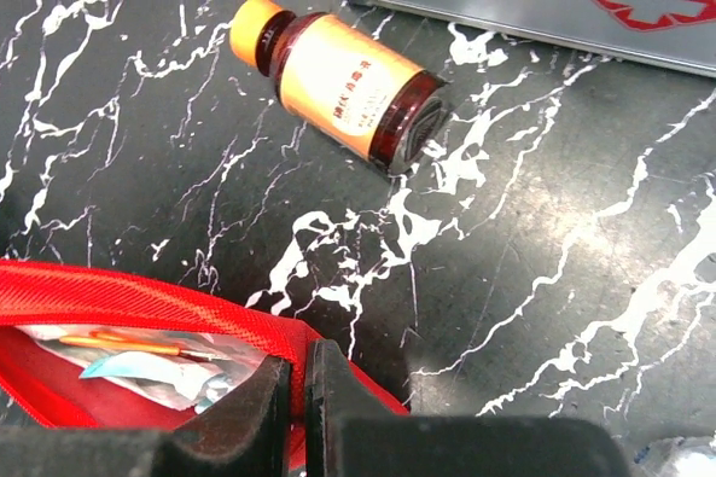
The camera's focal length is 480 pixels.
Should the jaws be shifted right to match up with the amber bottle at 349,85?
yes
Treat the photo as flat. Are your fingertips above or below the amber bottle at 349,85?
In the photo, the fingertips are below the amber bottle at 349,85.
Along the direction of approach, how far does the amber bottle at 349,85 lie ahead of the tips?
Depth-wise, along the approach, the amber bottle at 349,85 lies in front of the fingers by 10.0 cm.
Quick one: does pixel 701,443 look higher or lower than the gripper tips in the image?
In the image, pixel 701,443 appears lower than the gripper tips.
